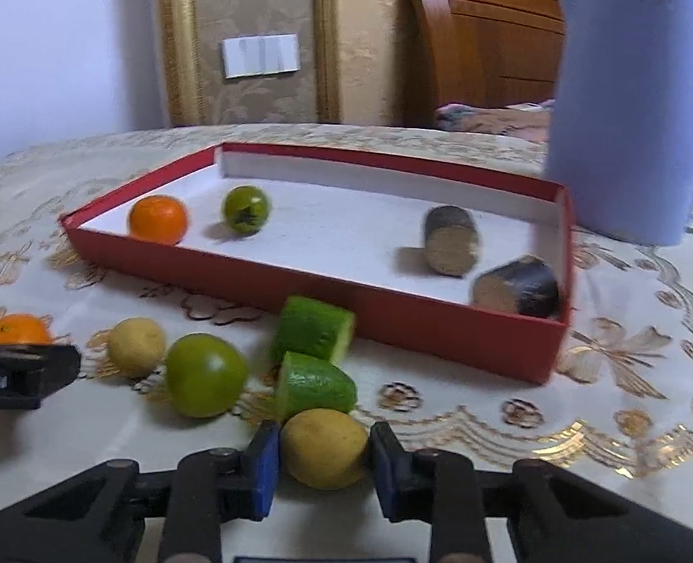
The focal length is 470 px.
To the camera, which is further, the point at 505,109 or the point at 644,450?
the point at 505,109

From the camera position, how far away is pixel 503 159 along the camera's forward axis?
1.669 feet

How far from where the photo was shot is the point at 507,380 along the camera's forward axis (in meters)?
0.201

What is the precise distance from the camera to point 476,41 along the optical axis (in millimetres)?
1173

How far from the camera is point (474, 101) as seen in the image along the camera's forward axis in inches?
47.22

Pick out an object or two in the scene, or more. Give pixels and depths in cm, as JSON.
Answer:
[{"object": "red tray", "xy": [438, 333], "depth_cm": 20.4}, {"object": "yellow fruit", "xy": [136, 346], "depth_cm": 19.6}, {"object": "blue kettle", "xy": [633, 101], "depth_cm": 29.6}, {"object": "green tomato", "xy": [245, 209], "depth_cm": 31.3}]

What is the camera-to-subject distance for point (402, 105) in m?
1.247

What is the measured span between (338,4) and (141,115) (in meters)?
0.545

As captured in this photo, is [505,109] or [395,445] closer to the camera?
[395,445]

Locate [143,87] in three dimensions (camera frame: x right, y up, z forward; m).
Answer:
(-0.455, 0.453, 0.935)

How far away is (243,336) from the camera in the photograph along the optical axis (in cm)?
23.0

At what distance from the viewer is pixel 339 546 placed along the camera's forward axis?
0.133 metres

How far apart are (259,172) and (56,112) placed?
2.471ft

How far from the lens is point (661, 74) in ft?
0.905

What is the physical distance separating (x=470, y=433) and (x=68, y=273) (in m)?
0.282

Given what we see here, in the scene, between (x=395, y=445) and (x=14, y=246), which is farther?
(x=14, y=246)

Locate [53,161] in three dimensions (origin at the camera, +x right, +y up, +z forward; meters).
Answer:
(-0.447, 0.195, 0.604)

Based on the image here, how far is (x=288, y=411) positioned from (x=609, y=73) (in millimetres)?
341
